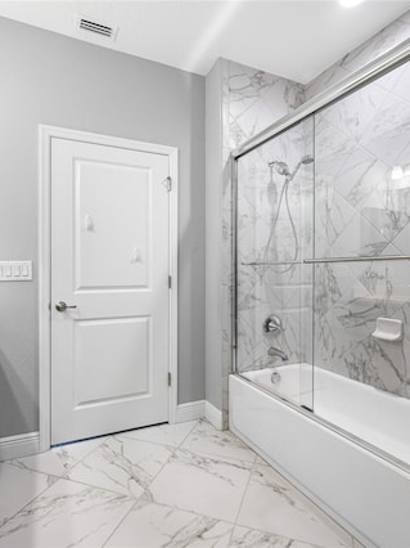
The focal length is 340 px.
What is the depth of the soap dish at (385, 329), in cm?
203.5
